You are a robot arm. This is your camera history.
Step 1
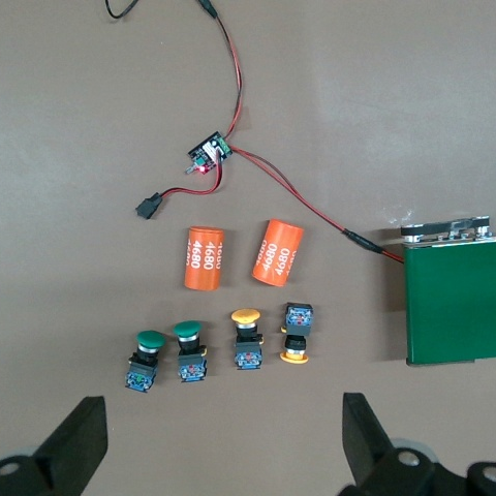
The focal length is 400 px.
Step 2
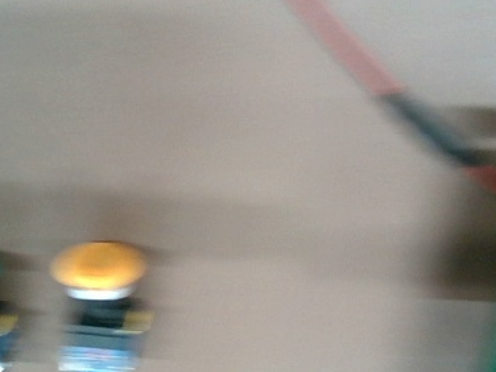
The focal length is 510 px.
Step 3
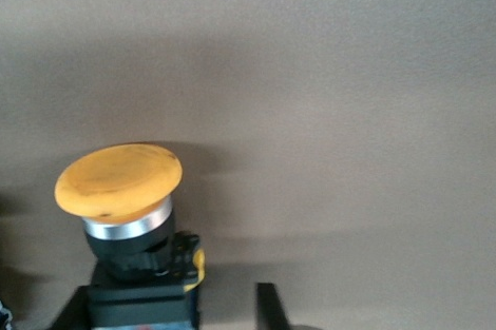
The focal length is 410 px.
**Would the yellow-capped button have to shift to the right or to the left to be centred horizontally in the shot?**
right

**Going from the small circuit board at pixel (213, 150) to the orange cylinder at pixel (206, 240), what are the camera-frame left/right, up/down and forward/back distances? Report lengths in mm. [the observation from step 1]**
left 8; down 118; back 14

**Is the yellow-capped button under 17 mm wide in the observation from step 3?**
no

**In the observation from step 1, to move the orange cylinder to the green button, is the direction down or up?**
down

